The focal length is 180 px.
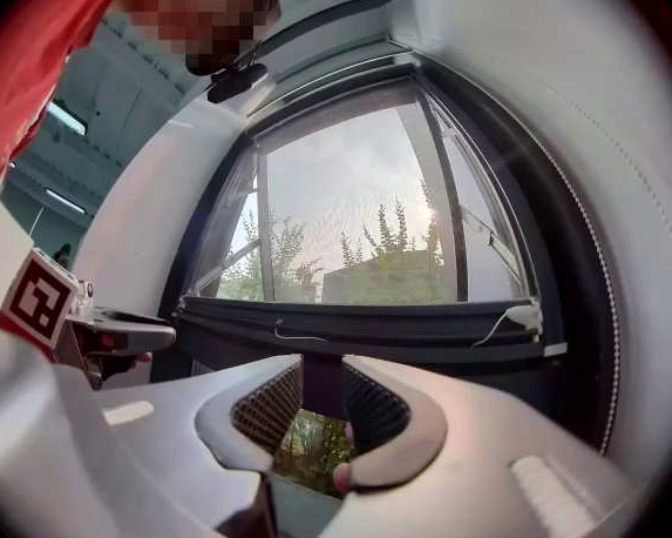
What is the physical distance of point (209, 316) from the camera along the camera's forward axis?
0.967 ft

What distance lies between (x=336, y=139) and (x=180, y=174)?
0.541 metres

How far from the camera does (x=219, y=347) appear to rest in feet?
0.854

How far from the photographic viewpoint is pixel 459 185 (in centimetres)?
39.5

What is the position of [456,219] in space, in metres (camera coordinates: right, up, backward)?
(0.316, 0.129, -0.414)

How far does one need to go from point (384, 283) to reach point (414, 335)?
379mm

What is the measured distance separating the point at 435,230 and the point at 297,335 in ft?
1.535

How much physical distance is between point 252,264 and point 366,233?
437mm

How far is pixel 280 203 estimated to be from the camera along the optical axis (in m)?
0.669

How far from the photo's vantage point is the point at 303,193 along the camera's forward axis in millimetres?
630

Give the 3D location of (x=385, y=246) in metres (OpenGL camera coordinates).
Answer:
(0.150, 0.069, -0.535)

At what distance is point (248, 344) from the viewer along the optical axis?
9.36 inches

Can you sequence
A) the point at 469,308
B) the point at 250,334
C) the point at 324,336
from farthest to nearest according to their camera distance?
the point at 250,334 → the point at 324,336 → the point at 469,308

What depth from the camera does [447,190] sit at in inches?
16.70

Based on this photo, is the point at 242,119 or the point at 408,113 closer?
the point at 408,113

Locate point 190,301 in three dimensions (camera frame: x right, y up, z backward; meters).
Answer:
(-0.349, -0.079, -0.348)

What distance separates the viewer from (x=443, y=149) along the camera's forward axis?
16.10 inches

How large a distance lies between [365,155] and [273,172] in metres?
0.394

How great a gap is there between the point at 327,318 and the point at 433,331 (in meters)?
0.115

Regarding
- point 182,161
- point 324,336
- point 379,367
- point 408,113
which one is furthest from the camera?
point 408,113

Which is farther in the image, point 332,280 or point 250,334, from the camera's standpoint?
point 332,280

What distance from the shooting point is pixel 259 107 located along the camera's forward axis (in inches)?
23.28

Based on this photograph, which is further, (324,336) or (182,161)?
(182,161)
